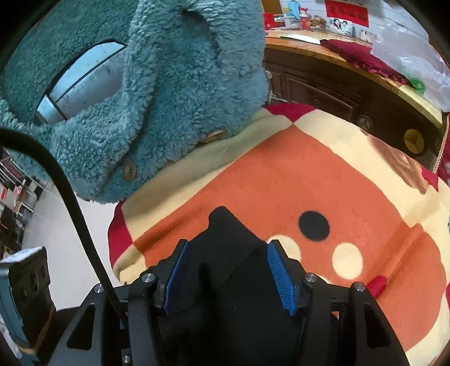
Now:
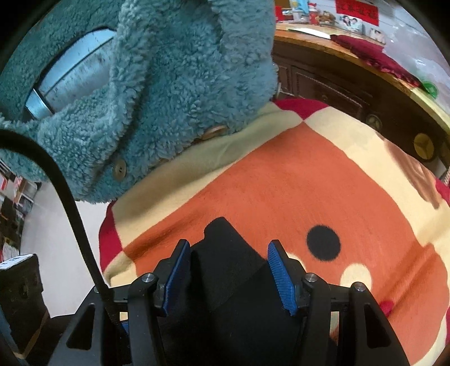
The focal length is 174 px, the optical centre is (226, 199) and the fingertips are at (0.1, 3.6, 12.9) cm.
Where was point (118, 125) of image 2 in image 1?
[131, 130]
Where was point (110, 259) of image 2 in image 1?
[120, 253]
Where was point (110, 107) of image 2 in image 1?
[124, 114]
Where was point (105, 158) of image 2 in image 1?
[118, 159]
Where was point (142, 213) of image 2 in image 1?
[150, 209]
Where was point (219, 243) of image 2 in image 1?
[221, 234]
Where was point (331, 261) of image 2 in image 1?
[321, 241]
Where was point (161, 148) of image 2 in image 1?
[169, 150]
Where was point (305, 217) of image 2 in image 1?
[296, 204]
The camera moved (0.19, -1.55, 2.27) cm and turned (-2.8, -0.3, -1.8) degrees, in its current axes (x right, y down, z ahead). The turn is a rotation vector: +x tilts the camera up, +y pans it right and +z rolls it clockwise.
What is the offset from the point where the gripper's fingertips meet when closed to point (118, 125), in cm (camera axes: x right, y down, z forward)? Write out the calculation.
In image 1: (131, 130)
Lens distortion: too large to triangulate
Depth ≈ 12.3 cm
Right of the camera ≈ -9.7 cm
Down from the camera ≈ -6.6 cm
Offset = (right, down, depth) - fingertips = (-9.7, -6.6, 12.3) - (0.1, 3.6, 12.9) = (-9.8, -10.2, -0.6) cm
If I closed now, would that point be between the fingertips? no
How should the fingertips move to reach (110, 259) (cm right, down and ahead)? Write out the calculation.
In image 1: (120, 253)
Lens distortion: too large to triangulate
Depth ≈ 15.8 cm
Right of the camera ≈ -13.3 cm
Down from the camera ≈ 6.9 cm
Offset = (right, down, depth) - fingertips = (-13.3, 6.9, 15.8) - (0.1, 3.6, 12.9) = (-13.4, 3.3, 2.9) cm
If I closed now, would that point be between the fingertips? no
